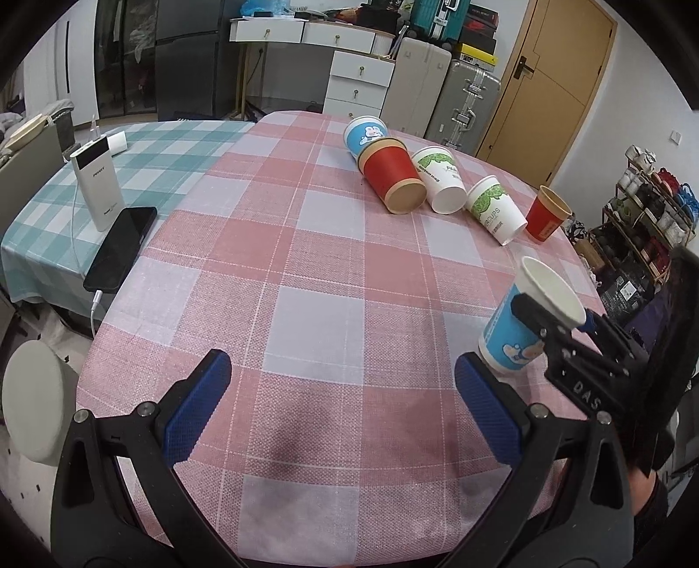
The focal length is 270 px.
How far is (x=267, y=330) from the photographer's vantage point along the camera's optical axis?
206 mm

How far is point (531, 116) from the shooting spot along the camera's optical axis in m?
1.684

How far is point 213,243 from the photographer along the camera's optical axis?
253 mm

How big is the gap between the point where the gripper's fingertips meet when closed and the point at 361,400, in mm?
80

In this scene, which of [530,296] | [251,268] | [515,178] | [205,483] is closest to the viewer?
[205,483]

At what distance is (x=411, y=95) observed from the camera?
4.470 feet

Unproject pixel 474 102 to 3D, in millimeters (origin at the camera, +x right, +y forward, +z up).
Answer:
(825, 1274, 1082)

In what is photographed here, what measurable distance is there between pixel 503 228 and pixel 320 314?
0.284 meters

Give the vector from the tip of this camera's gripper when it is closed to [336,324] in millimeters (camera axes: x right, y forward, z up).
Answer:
(-5, 92, -6)

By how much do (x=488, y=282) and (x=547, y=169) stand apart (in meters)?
2.850

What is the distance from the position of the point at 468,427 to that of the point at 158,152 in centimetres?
82.1

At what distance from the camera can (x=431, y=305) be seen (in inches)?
10.08

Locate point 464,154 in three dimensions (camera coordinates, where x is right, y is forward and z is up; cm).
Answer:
(31.6, 59.8, 31.4)

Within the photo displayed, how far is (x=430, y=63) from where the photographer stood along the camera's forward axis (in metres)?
1.169

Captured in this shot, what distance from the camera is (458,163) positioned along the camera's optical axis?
0.535 m

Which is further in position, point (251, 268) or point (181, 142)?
point (181, 142)

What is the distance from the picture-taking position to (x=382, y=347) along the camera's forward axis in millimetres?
217

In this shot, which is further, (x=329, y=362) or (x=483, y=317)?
(x=483, y=317)

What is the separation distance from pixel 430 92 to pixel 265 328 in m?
1.733

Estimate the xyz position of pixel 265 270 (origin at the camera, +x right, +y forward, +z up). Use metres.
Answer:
(-0.072, 0.244, 0.005)

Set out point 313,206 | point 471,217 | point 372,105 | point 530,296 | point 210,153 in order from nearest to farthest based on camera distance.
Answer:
point 530,296
point 313,206
point 471,217
point 210,153
point 372,105

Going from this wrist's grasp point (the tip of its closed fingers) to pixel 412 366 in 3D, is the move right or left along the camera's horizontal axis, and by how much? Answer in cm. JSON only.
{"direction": "right", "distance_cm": 5.8}

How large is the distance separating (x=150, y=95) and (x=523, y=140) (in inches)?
138.63

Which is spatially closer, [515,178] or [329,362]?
[329,362]

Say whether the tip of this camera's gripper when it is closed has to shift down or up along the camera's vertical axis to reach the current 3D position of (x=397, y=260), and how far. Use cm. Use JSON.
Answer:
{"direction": "up", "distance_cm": 5.1}

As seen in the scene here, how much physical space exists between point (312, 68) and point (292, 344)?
7.577 ft

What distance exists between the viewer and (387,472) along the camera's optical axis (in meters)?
0.150
